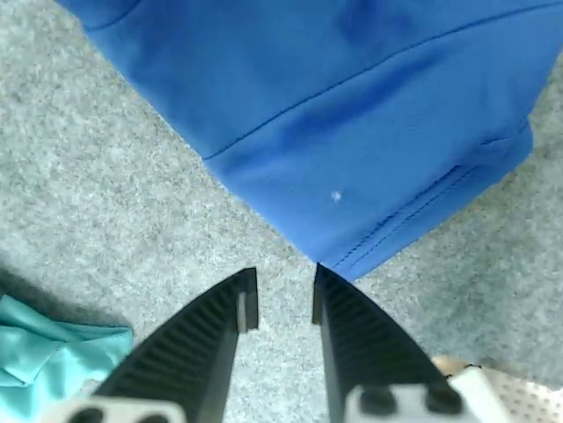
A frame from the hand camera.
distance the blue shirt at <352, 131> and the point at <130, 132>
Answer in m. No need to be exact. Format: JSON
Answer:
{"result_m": 0.09}
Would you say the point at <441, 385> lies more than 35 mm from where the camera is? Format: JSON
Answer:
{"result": true}
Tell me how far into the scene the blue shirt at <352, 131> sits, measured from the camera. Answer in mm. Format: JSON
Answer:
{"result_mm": 153}
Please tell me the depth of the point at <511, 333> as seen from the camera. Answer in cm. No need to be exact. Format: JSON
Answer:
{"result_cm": 22}
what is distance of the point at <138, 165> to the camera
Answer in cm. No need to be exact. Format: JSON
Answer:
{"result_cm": 18}
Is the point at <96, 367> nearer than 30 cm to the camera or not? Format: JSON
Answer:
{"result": true}
